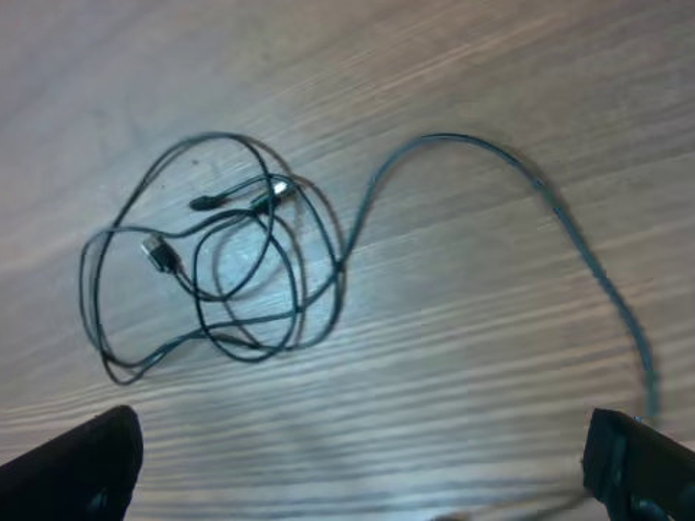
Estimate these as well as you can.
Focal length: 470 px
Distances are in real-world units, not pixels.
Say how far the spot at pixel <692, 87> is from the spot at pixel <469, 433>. Taking depth into account, the spot at pixel <692, 87> and the spot at pixel <469, 433> are 22 cm apart.
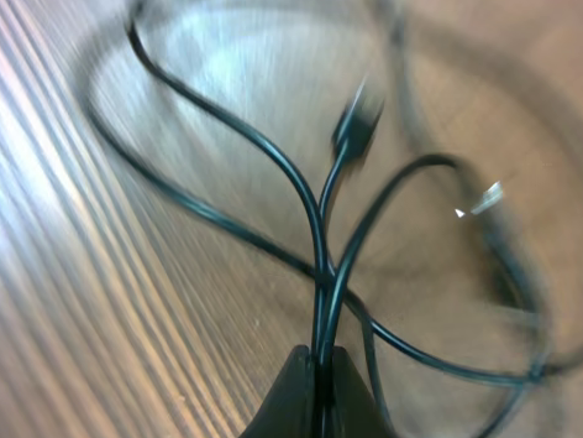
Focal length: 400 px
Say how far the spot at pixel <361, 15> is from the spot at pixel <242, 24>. Taking depth into account, the spot at pixel <361, 15> and the spot at pixel <242, 24> are 5 cm apart.
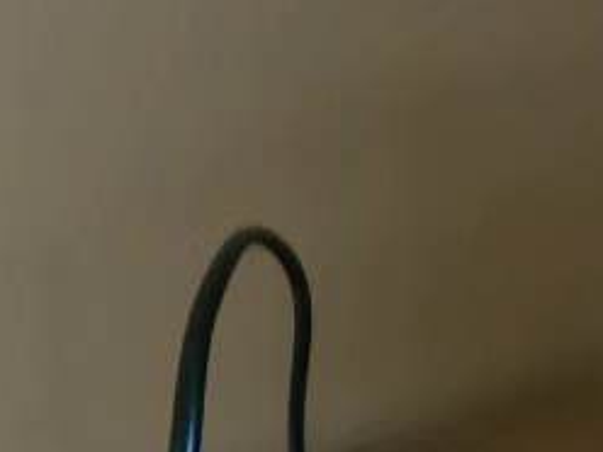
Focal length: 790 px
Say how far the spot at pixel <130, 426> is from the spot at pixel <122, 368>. Taking depth into account, the spot at pixel <130, 426> and the spot at pixel <122, 368> are 4 cm apart.
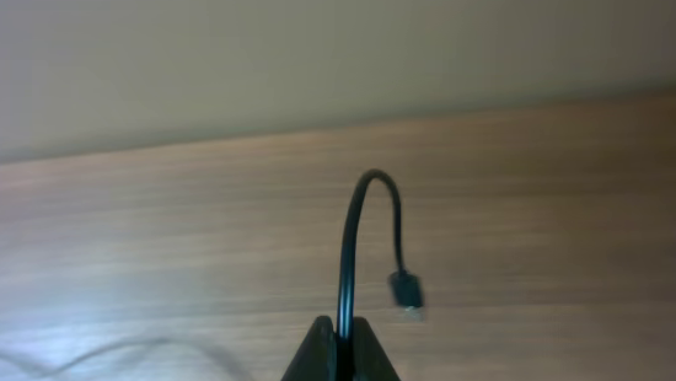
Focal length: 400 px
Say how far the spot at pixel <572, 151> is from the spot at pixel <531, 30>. Taking depth into account, the spot at pixel <572, 151> and the spot at pixel <531, 30> are 14 cm apart.
